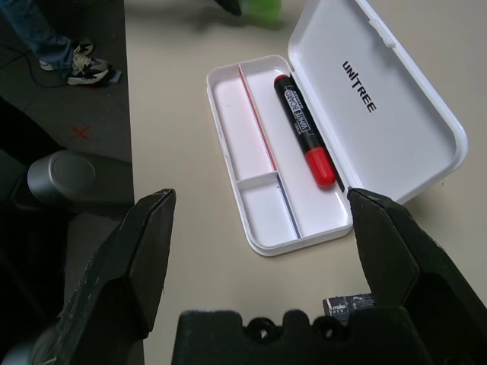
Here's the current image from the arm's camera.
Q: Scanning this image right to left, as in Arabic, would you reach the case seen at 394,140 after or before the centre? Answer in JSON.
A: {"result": "before"}
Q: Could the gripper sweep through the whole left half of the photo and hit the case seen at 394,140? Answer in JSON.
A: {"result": "no"}
